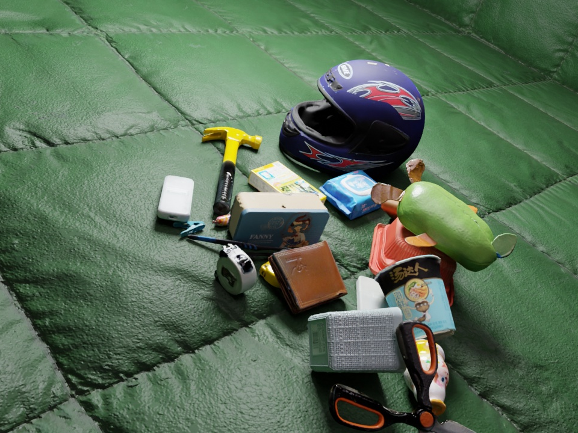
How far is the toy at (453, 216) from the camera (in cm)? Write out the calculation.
Endpoints: (377, 182), (485, 268)
True size ≈ 24.3 cm
Size in pixels = √((485 − 377)² + (268 − 182)²) = 138 px
Focal length ≈ 550 px
Depth = focal length × true size ÷ size in pixels = 550 × 24.3 ÷ 138 = 96.8 cm
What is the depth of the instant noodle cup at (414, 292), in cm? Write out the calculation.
Endpoints: (419, 255), (438, 339)
True size ≈ 13.6 cm
Size in pixels = √((438 − 419)² + (339 − 255)²) = 86 px
Depth = focal length × true size ÷ size in pixels = 550 × 13.6 ÷ 86 = 87.0 cm
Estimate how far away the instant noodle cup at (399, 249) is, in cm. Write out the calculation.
Endpoints: (372, 238), (454, 272)
True size ≈ 16.5 cm
Size in pixels = √((454 − 372)² + (272 − 238)²) = 89 px
Depth = focal length × true size ÷ size in pixels = 550 × 16.5 ÷ 89 = 102.0 cm
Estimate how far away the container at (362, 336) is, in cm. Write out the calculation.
Endpoints: (308, 339), (396, 339)
True size ≈ 12.3 cm
Size in pixels = 396 − 308 = 88 px
Depth = focal length × true size ÷ size in pixels = 550 × 12.3 ÷ 88 = 76.9 cm
